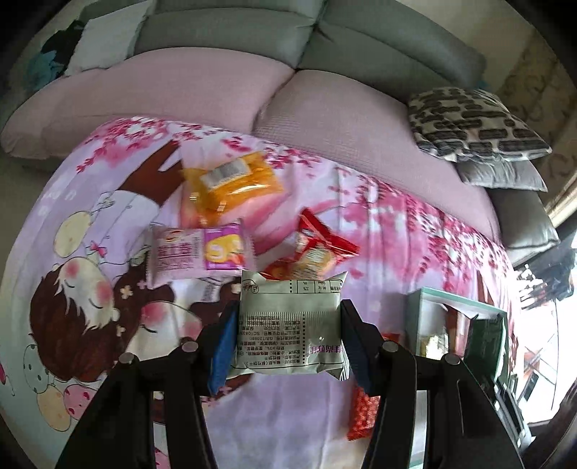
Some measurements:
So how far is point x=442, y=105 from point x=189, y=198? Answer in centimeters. Around 64.0 centimeters, point to point.
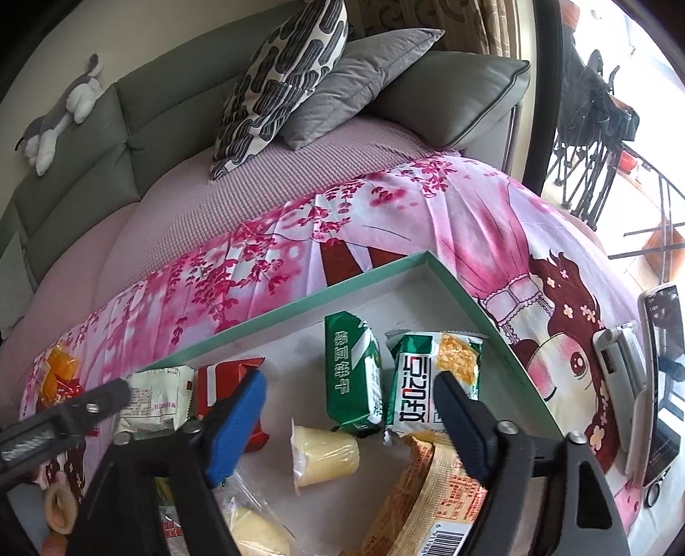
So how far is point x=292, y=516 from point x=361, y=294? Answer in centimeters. Around 17.1 centimeters, point to point.
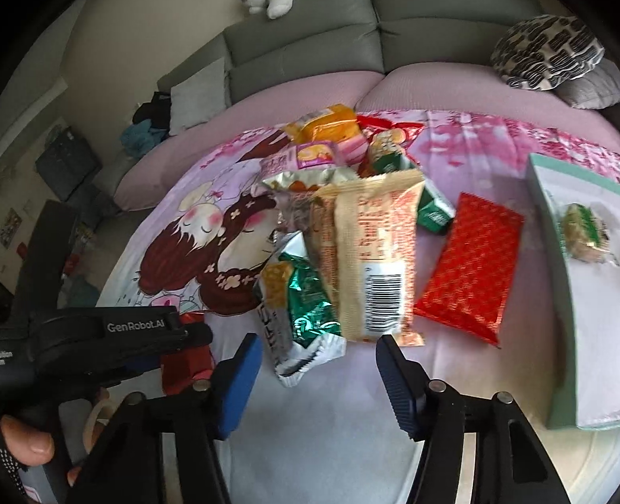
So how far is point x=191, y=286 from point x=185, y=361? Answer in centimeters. Around 9.4 centimeters, point to point.
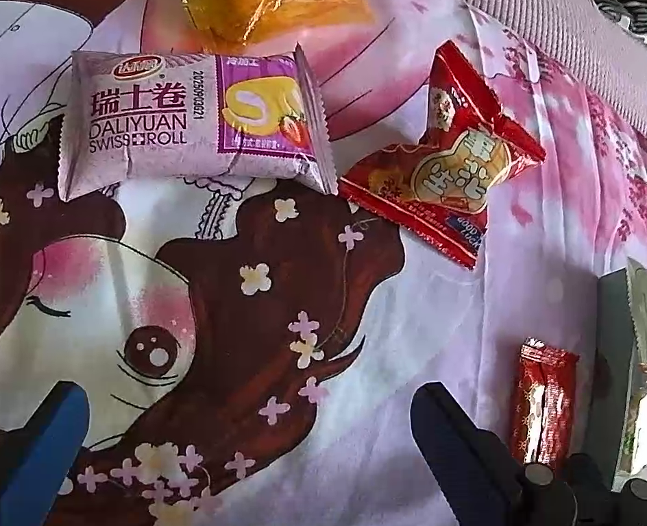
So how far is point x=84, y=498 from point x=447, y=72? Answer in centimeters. Around 21.3 centimeters, point to point.
